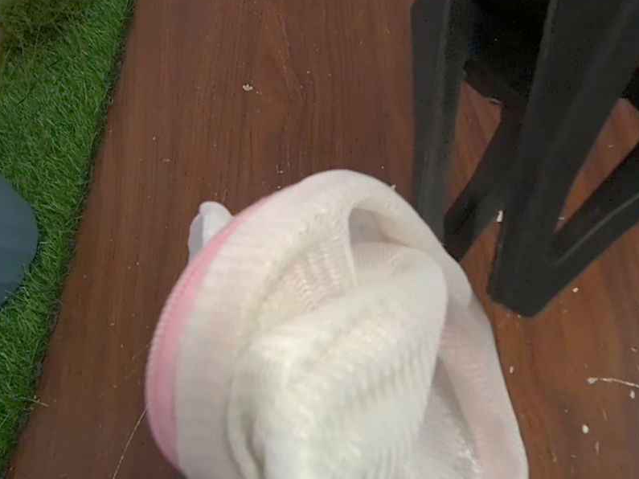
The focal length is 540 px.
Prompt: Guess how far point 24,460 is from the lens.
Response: It's 37.8 cm away.

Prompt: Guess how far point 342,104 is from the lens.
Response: It's 41.4 cm away.

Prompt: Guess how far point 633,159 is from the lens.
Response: It's 14.2 cm away.

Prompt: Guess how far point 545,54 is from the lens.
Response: It's 12.2 cm away.

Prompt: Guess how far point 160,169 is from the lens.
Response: It's 44.9 cm away.

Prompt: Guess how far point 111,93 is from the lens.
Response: It's 50.8 cm away.

